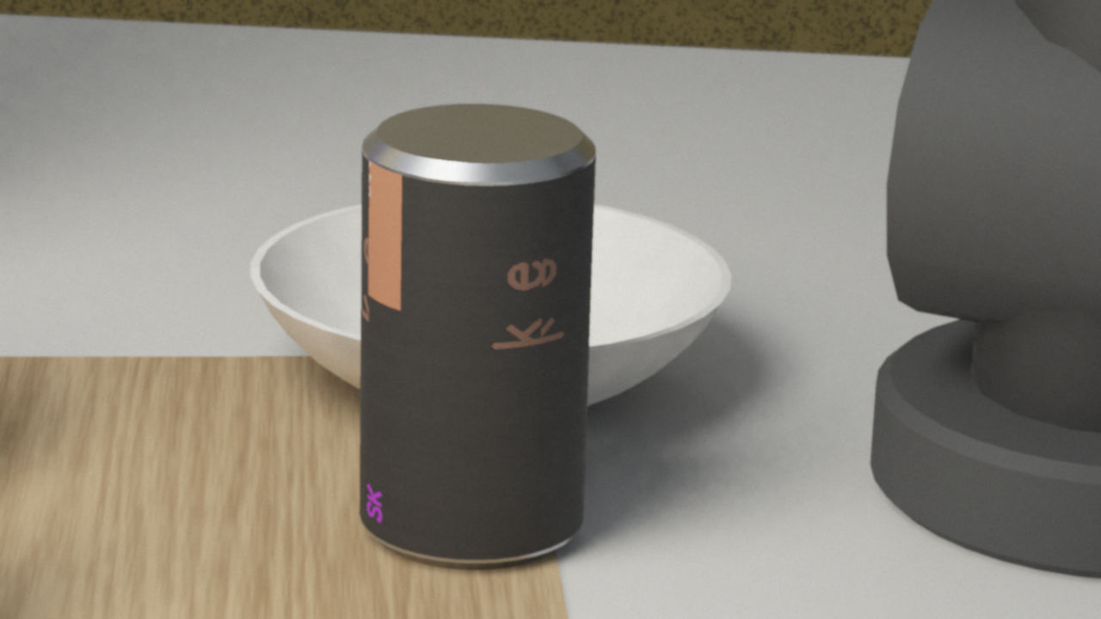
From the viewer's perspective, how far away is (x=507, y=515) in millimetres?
851

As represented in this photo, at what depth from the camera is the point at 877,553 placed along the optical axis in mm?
880

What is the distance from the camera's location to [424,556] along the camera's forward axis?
856 mm

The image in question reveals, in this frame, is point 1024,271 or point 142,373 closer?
point 1024,271

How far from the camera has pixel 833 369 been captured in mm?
1018

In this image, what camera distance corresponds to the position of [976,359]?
914 millimetres

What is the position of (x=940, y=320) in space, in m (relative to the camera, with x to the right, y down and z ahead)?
(0.139, 0.004, 1.066)

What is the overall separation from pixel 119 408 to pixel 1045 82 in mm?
316

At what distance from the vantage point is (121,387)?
98.3 cm

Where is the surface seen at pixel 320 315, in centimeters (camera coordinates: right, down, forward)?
(-7.7, 0.2, 100.6)

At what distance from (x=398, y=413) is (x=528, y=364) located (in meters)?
0.040

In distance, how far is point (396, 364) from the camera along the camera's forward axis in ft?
2.760

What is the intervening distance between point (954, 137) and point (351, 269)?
10.02 inches

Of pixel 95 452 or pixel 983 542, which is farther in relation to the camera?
pixel 95 452

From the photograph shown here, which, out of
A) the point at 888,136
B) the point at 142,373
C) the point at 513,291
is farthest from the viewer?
the point at 888,136

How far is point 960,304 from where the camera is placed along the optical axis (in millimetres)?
889

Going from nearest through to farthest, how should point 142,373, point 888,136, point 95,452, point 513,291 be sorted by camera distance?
1. point 513,291
2. point 95,452
3. point 142,373
4. point 888,136

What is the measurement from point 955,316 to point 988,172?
7.0cm

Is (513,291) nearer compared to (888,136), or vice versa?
(513,291)

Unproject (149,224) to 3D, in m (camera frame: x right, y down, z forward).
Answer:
(-0.153, -0.032, 1.141)

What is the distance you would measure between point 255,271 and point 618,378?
128mm

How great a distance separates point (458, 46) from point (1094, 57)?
580mm

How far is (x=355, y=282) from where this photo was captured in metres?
1.029
